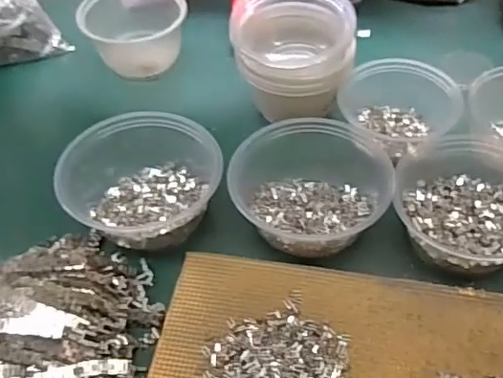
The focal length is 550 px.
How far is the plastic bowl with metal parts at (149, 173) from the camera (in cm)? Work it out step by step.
Edges: (53, 181), (221, 181)
Actual size ≈ 14.7 cm
Size in the image = 221 − 53 = 168 px
Depth = focal length × actual size ÷ size in the image = 550 × 14.7 ÷ 168 = 48.1 cm
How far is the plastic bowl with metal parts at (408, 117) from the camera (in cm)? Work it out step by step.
Edges: (364, 63), (444, 134)
Actual size ≈ 10.6 cm
Size in the image = √((444 − 364)² + (134 − 63)²) = 107 px
Depth = focal length × actual size ÷ size in the image = 550 × 10.6 ÷ 107 = 54.5 cm
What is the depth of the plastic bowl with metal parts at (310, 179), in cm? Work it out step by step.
Edges: (227, 187), (394, 187)
Actual size ≈ 14.5 cm
Size in the image = 394 − 227 = 167 px
Depth = focal length × actual size ÷ size in the image = 550 × 14.5 ÷ 167 = 47.8 cm
